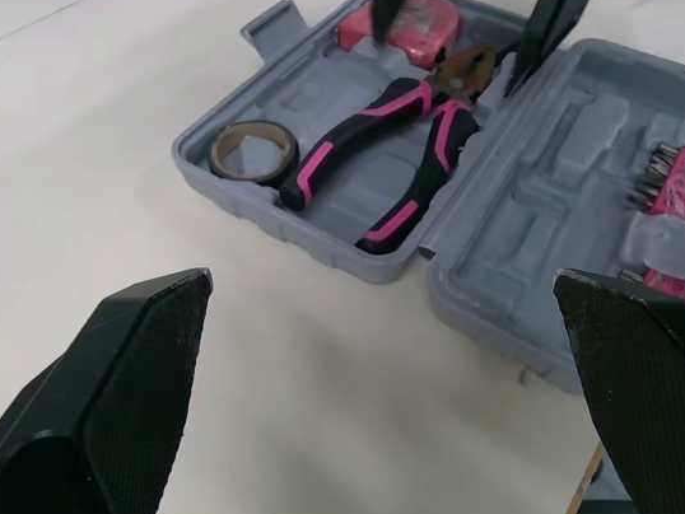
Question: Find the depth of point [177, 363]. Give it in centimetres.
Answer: 8.3

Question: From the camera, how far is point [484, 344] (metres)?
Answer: 0.185

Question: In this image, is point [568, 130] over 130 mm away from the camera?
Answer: yes

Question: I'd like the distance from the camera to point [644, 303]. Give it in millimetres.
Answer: 75

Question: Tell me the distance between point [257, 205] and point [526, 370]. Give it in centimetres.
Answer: 12.1

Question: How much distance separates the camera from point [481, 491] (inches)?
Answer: 6.2

